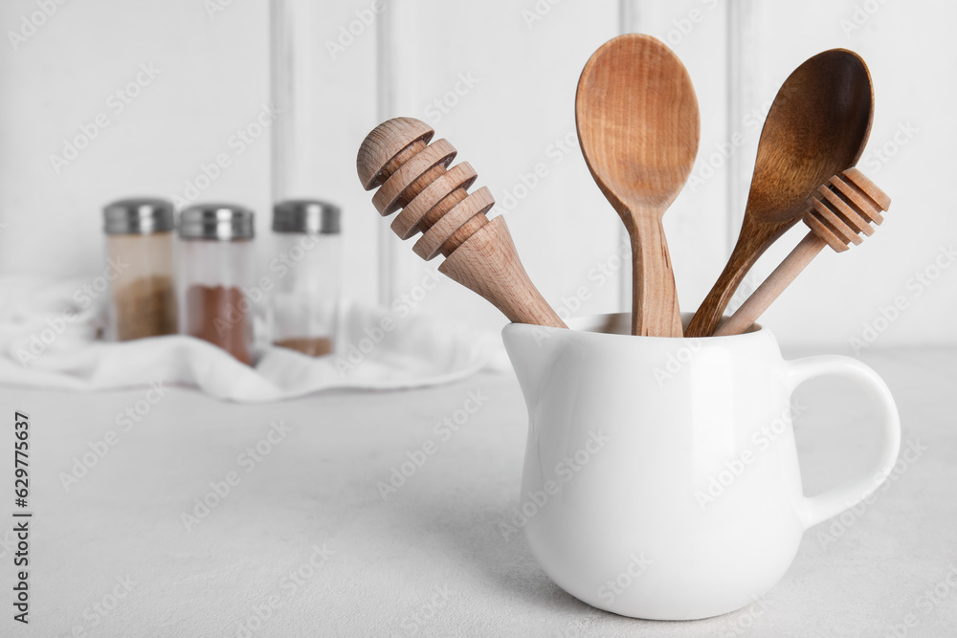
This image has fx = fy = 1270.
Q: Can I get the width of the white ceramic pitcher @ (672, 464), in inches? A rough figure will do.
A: Approximately 5 inches.
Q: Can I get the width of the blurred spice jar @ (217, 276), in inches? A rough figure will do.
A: Approximately 2 inches.
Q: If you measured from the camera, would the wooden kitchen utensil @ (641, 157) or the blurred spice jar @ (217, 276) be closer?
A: The wooden kitchen utensil is nearer.
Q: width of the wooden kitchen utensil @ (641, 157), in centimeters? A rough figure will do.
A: I'd estimate 4 centimeters.
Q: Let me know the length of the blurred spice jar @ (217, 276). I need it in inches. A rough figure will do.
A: 4 inches, roughly.
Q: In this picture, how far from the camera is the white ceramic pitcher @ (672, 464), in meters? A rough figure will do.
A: 0.42 meters or so.
